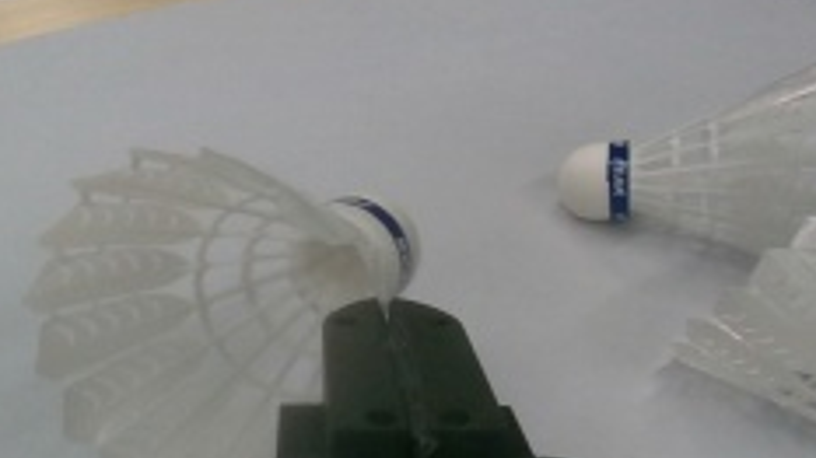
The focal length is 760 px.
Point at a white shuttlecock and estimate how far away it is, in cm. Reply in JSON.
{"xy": [726, 180], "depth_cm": 22.7}
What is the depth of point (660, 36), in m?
0.353
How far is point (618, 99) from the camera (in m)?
0.317
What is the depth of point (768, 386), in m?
0.195
